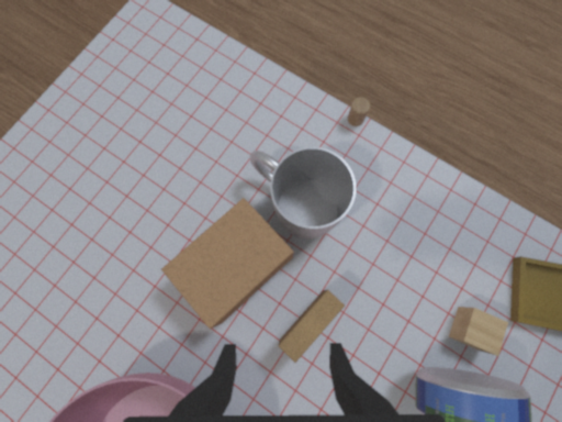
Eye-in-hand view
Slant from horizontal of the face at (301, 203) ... 0 deg
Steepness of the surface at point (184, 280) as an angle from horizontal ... 0 deg
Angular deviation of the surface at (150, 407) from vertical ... 90 deg
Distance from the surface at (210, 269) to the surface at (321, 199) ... 14.3 cm
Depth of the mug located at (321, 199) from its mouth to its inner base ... 7.6 cm
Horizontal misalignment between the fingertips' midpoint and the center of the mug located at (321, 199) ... 11.9 cm
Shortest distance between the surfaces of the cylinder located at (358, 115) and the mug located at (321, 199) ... 7.5 cm
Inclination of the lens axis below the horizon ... 76 deg
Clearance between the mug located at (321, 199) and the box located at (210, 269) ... 1.2 cm
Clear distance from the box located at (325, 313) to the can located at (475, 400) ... 8.5 cm
